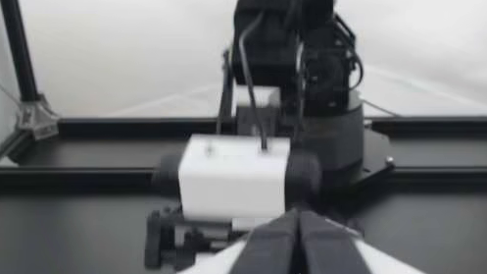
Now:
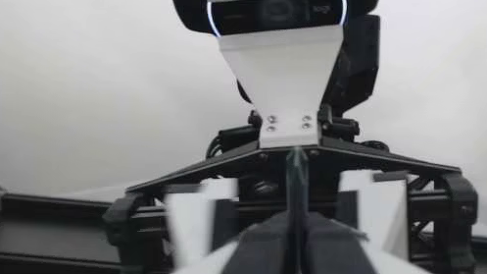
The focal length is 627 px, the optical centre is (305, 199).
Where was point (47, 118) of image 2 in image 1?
[84, 46]
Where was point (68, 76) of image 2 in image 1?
[97, 6]
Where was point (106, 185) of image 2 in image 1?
[143, 101]
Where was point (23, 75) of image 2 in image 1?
[57, 9]
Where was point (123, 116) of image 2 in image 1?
[151, 37]
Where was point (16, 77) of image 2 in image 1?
[52, 12]
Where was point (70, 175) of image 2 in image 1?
[111, 96]
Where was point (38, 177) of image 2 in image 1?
[84, 100]
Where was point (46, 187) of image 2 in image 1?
[92, 108]
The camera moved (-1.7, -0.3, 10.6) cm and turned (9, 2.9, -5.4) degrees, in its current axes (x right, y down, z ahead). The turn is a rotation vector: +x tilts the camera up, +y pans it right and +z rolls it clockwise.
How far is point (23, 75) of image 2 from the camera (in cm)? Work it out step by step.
In image 1: (57, 9)
Lens distortion: small
Without the rotation = (57, 9) rotated by (-9, -2.9, 5.4) degrees = (44, 86)
Shift in x = 44 - 23 = 21 px
Pixels from centre = 44 - 305 = -261 px
Depth = (focal length * move right - pixels from centre * move ahead) / shift = (627 * (-1.7) - (-261) * 10.6) / 21 = (-1065.9 - (-2766.6)) / 21 = 1700.7 / 21 = 81.0 cm
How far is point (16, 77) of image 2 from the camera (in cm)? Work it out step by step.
In image 1: (52, 12)
Lens distortion: small
Without the rotation = (52, 12) rotated by (-9, -2.9, 5.4) degrees = (38, 89)
Shift in x = 38 - 16 = 22 px
Pixels from centre = 38 - 305 = -267 px
Depth = (focal length * move right - pixels from centre * move ahead) / shift = (627 * (-1.7) - (-267) * 10.6) / 22 = (-1065.9 - (-2830.2)) / 22 = 1764.3 / 22 = 80.2 cm
